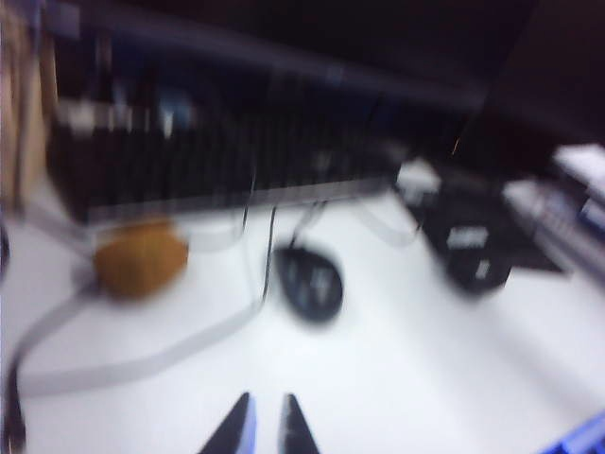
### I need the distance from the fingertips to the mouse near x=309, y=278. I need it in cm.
Around 28.6 cm, I'd say.

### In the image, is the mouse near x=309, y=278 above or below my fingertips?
In the image, the mouse near x=309, y=278 is above the fingertips.

